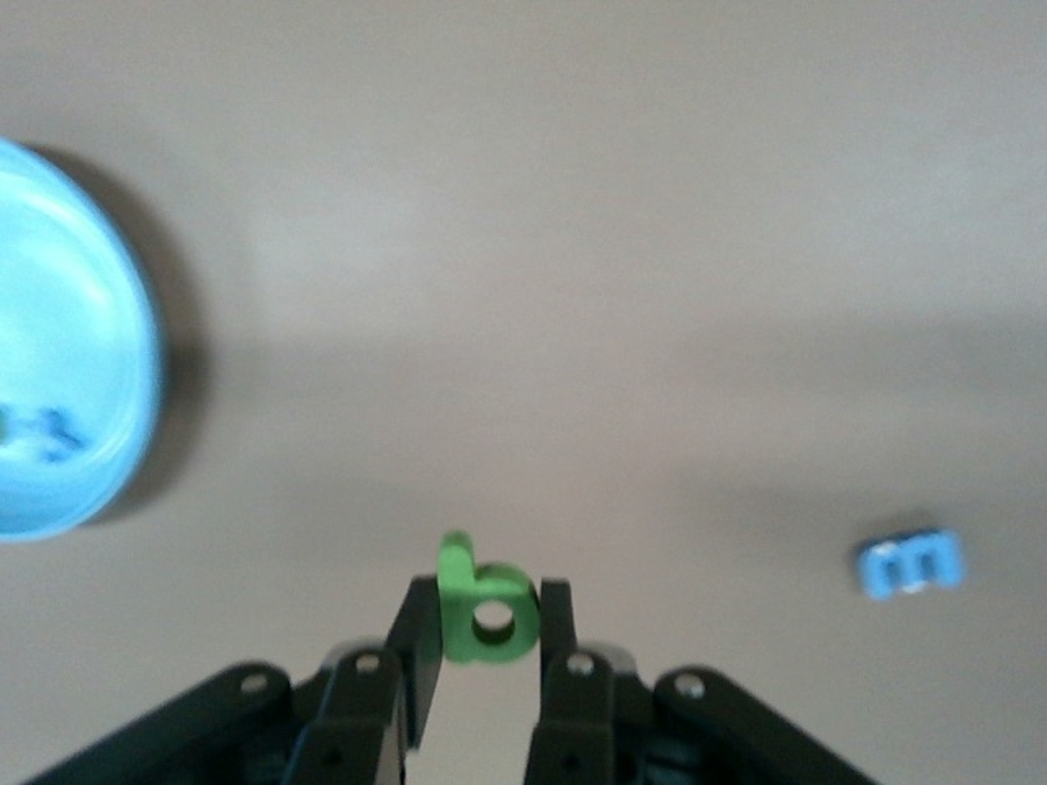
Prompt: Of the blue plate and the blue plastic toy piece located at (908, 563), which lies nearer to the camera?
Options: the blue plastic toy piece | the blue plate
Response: the blue plastic toy piece

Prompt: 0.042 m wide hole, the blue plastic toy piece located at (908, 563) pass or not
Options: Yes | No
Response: Yes

